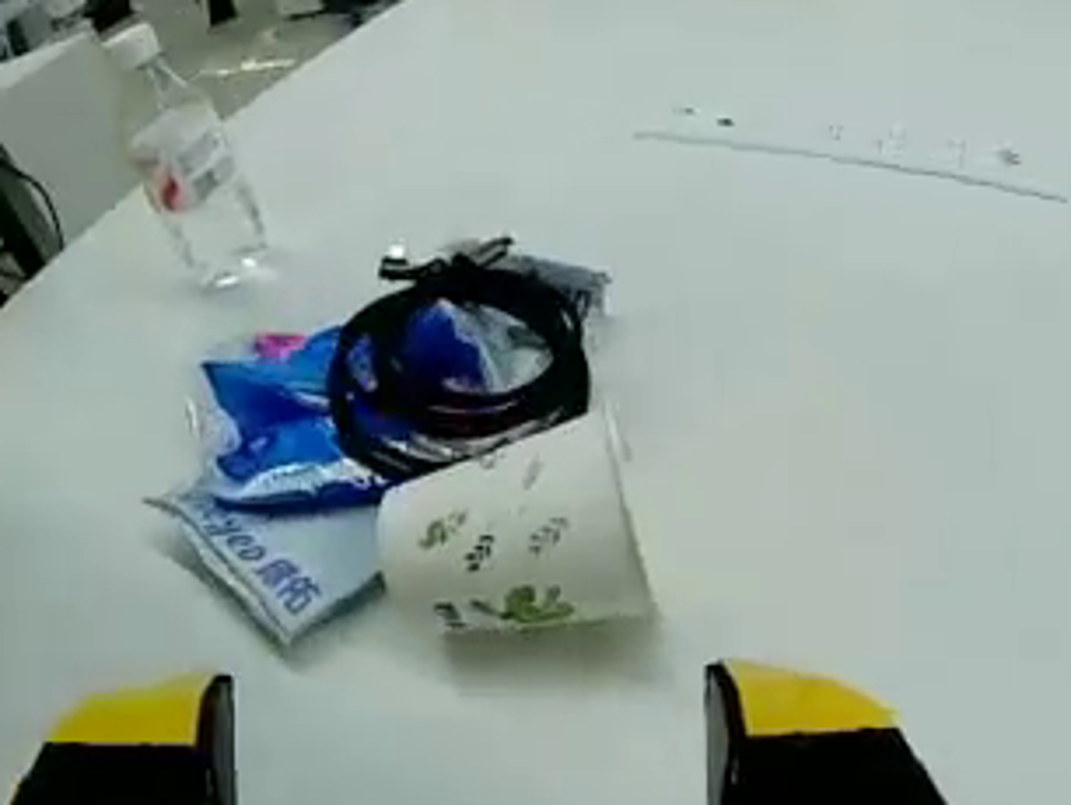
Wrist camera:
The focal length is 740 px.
Query: Quick check: the paper cup @ (516, 530) wider than 3.2 centimetres?
Result: Yes
Query: between the blue packet @ (271, 456) and the thin strip @ (855, 159) which is further from camera
Result: The thin strip
Query: What is the distance between the camera and the paper cup @ (516, 530)? No need to be exact.
Result: 21 centimetres
